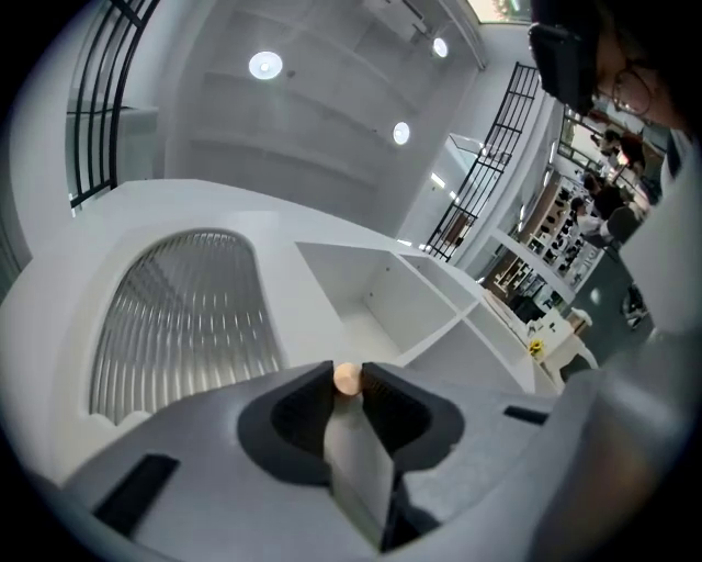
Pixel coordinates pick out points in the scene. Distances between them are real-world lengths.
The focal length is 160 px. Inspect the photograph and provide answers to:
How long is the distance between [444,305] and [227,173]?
429.9 cm

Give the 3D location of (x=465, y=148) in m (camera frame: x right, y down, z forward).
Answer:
(3.836, -4.452, 3.957)

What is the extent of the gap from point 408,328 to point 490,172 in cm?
536.0

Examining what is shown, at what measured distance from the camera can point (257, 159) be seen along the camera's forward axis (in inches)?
109.83

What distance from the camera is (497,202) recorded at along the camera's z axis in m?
2.89

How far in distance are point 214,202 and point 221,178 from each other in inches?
114.69

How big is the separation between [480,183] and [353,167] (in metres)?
3.55

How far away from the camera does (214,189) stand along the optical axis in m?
1.14

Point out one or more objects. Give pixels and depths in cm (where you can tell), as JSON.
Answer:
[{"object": "white cabinet door", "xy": [185, 319]}, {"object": "small round tan knob", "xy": [347, 378], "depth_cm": 10.5}]

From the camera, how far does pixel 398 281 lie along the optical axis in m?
0.56

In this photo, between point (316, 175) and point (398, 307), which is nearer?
point (398, 307)

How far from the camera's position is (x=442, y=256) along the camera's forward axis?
14.334 feet

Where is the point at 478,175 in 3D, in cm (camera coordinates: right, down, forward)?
(354.4, -296.1, 342.1)

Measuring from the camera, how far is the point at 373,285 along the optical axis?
0.65 m

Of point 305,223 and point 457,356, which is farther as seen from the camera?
point 305,223

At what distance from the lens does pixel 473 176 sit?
11.868 feet

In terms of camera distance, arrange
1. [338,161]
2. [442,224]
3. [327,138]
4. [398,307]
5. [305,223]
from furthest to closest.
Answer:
[442,224] → [338,161] → [327,138] → [305,223] → [398,307]

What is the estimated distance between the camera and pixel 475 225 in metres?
3.36
